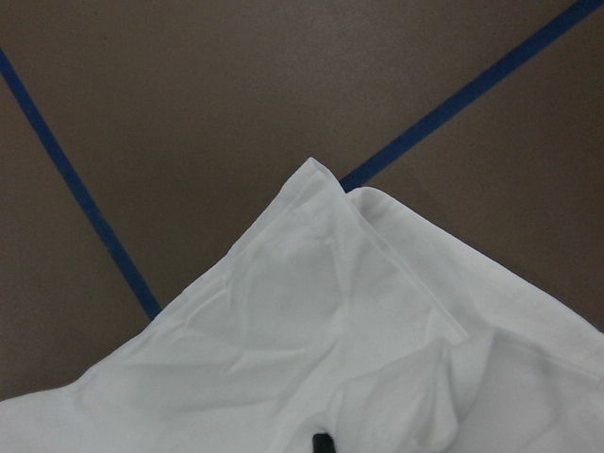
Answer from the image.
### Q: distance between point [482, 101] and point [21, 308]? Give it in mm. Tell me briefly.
Straight line: 316 millimetres.

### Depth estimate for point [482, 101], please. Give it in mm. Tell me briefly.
239 millimetres or so.

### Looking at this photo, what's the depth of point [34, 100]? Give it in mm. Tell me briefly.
Its depth is about 304 millimetres.

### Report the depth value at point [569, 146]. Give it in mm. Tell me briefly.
Its depth is about 227 millimetres.

